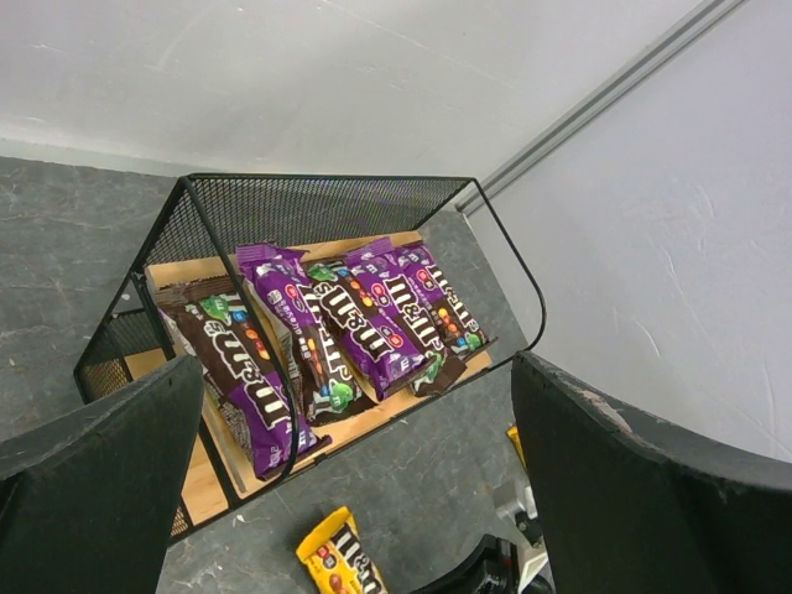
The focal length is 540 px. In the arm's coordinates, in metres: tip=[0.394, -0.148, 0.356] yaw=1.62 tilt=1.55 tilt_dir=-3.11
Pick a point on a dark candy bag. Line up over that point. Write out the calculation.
Dark candy bag: pixel (335, 399)
Going straight down, the gripper lands at: (76, 576)
Offset right in the picture ≈ 0.093 m
Offset up in the picture ≈ 0.086 m
Picture right, in the arm's axes = (cos(yaw), sin(yaw)) = (cos(1.62), sin(1.62)) = (-0.049, 0.999)
Picture up, in the arm's axes = (-sin(yaw), cos(yaw)) = (-0.999, -0.049)
Move = offset right × picture right + offset up × picture up = 0.093 × (-0.049, 0.999) + 0.086 × (-0.999, -0.049) = (-0.090, 0.089) m
Target = tip + move = (0.394, -0.148) + (-0.090, 0.089) = (0.304, -0.059) m
Distance to move = √((-0.090)² + 0.089²) = 0.127 m
Lined up to begin with (within 0.02 m)? 0.127 ≥ 0.02, so no
